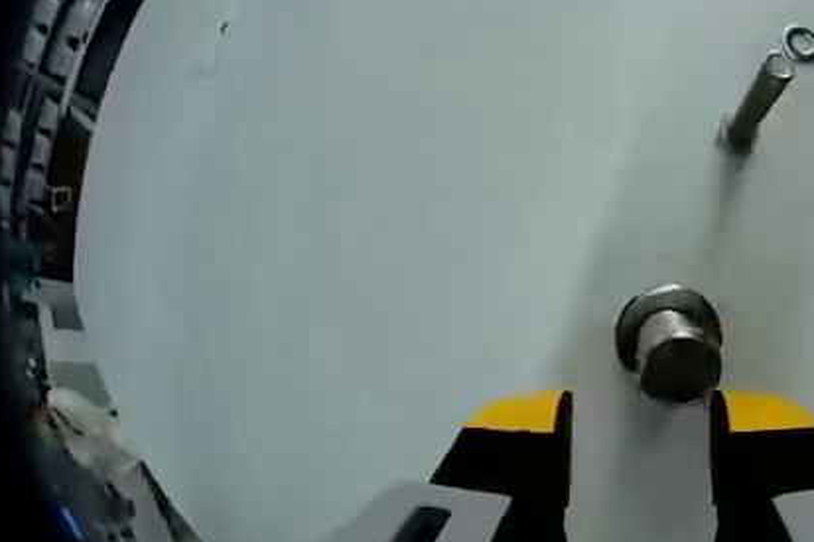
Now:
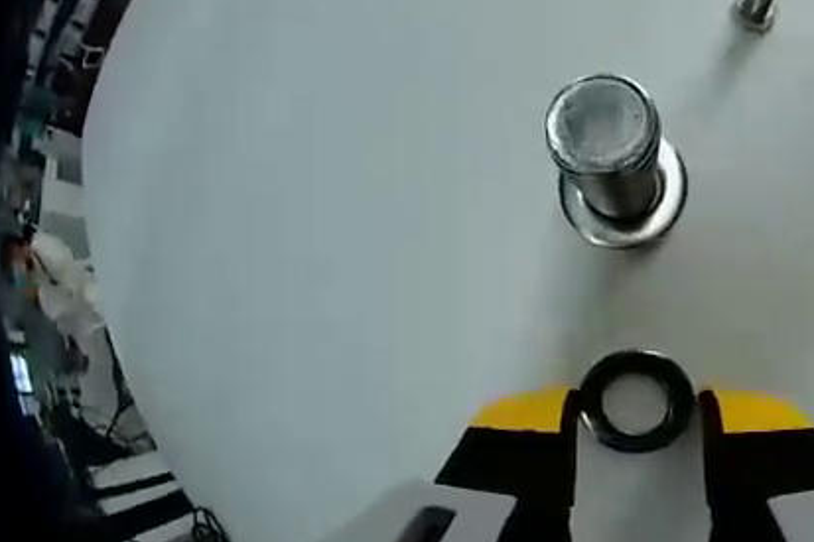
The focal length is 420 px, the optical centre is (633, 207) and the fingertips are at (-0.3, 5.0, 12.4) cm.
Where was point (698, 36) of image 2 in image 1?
[689, 178]
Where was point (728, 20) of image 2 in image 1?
[714, 150]
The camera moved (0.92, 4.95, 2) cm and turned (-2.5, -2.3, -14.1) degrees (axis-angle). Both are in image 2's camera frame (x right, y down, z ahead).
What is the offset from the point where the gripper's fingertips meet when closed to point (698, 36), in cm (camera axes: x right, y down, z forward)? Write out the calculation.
Match in image 1: (689, 178)
Lens distortion: too large to triangulate
Depth by eye ≈ 14.2 cm
Right of the camera ≈ 2.4 cm
Down from the camera ≈ -6.2 cm
Offset = (right, down, depth) − fingertips = (2.4, -6.2, 14.2) − (-0.3, 5.0, 12.4) = (2.7, -11.2, 1.8) cm
Between the fingers? no
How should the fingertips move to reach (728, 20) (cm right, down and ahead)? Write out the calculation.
Match in image 1: (714, 150)
Lens distortion: too large to triangulate
Depth by eye ≈ 14.2 cm
Right of the camera ≈ 3.5 cm
Down from the camera ≈ -6.9 cm
Offset = (right, down, depth) − fingertips = (3.5, -6.9, 14.2) − (-0.3, 5.0, 12.4) = (3.8, -11.9, 1.8) cm
Between the fingers? no
